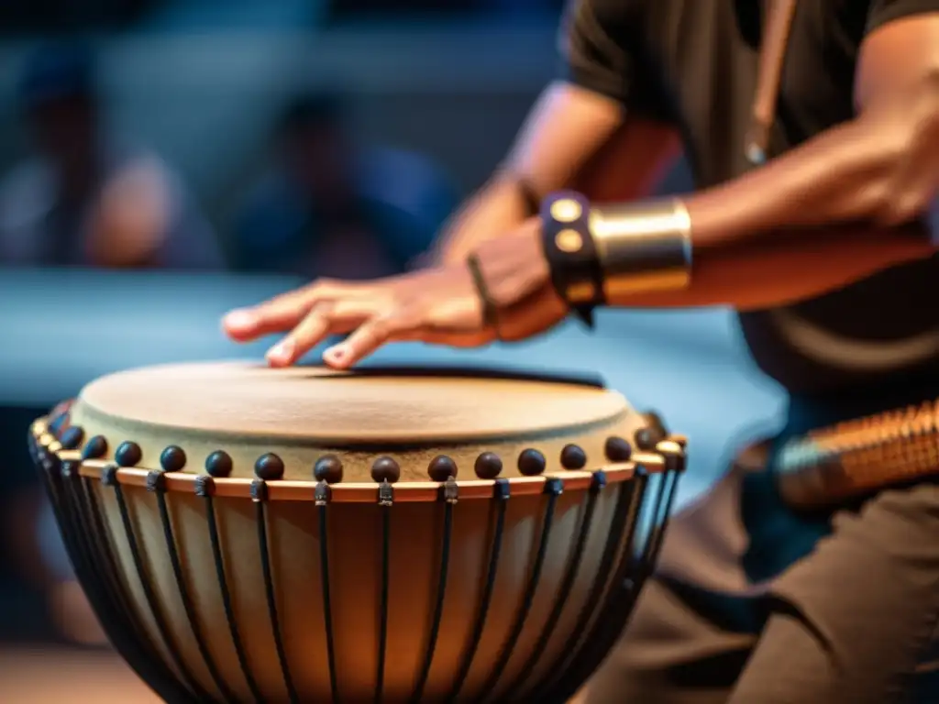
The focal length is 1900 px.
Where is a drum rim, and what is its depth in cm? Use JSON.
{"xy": [354, 491], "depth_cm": 108.1}
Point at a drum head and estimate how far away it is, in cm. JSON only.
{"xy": [348, 419], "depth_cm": 110.0}
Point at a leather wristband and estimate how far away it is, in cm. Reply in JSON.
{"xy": [572, 252], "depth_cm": 119.3}
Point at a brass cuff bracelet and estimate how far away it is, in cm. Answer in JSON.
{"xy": [642, 246], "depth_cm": 119.0}
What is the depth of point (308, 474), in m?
1.090
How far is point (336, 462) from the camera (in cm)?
108.3
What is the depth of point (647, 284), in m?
1.200
